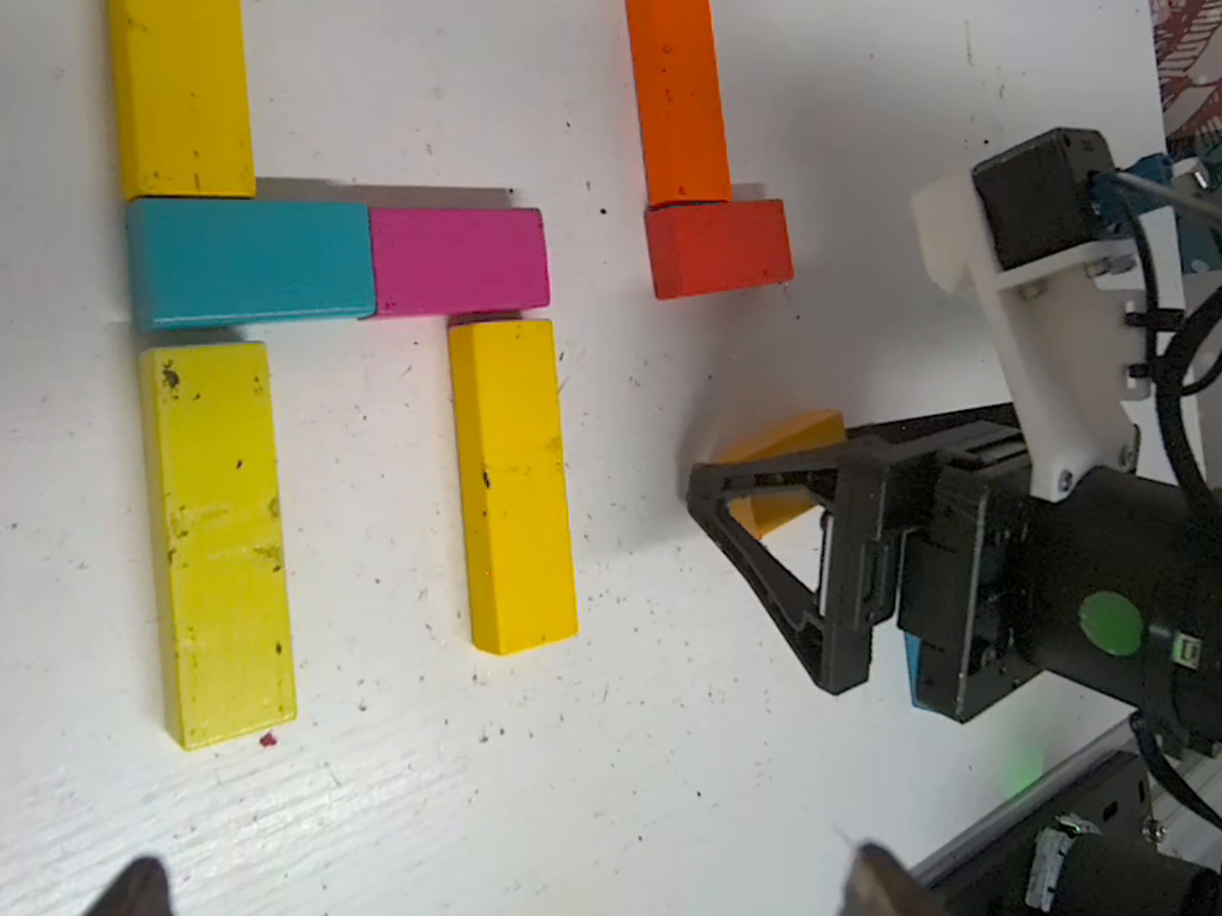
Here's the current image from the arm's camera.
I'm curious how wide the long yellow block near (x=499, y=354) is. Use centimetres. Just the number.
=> 3.1
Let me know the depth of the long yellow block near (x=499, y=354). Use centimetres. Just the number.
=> 27.5
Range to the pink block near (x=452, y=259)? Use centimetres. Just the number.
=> 27.0
